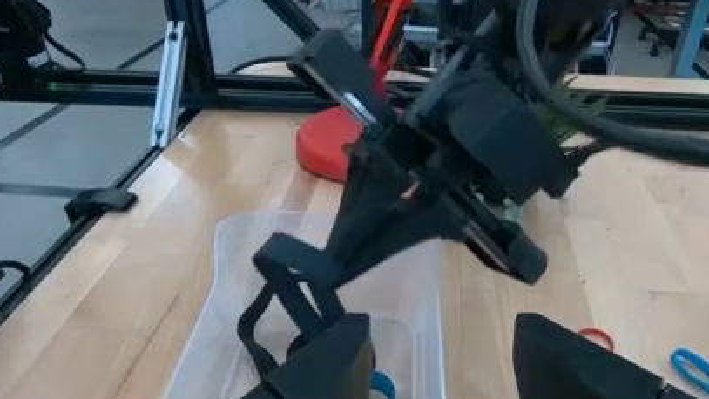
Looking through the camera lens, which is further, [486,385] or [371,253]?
[486,385]

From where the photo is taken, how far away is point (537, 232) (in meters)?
0.482

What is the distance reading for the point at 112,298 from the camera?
16.66 inches

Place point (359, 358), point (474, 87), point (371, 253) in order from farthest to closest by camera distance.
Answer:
point (371, 253), point (474, 87), point (359, 358)

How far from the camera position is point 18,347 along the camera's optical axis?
38.3 cm

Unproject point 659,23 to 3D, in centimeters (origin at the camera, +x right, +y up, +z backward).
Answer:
(190.9, 109.9, -349.9)

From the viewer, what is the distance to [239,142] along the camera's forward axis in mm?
648

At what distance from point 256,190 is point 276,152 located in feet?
0.273

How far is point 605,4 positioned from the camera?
0.817 feet

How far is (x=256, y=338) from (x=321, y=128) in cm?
28.3

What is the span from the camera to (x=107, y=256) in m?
0.468

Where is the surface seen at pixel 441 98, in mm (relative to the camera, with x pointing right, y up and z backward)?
(44, 50, -282)

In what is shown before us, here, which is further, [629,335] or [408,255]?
[408,255]

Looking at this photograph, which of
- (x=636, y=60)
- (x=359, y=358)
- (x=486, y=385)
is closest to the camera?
(x=359, y=358)

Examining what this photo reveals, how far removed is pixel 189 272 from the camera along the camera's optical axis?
0.447 m

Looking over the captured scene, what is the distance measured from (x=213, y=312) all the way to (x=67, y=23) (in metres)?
3.858

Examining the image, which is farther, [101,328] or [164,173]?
[164,173]

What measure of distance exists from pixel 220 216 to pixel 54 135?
2457 millimetres

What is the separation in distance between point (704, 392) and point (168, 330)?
35.4cm

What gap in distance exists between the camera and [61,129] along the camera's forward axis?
2684mm

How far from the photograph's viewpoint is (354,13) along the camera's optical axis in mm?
2711

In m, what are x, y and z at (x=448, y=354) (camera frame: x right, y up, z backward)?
(0.063, -0.103, -0.367)

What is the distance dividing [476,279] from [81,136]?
256.3 cm
